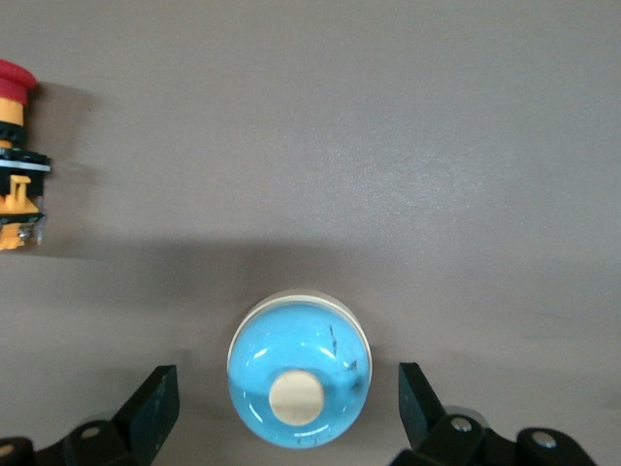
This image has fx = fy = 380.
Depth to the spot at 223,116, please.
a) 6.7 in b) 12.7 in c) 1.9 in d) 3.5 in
a)
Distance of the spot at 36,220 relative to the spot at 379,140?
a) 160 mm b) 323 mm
a)
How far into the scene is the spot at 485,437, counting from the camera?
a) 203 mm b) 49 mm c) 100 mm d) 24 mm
c)
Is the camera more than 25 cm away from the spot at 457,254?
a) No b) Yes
a)
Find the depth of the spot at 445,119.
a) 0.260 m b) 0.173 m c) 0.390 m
b)
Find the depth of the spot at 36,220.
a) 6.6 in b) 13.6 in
a)
